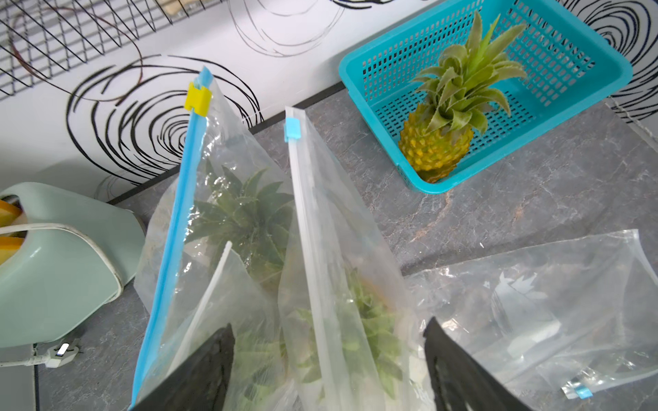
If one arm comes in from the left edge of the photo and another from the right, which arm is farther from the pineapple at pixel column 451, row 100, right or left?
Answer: left
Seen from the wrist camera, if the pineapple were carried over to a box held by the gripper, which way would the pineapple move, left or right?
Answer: left
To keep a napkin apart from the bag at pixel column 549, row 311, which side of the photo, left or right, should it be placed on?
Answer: left
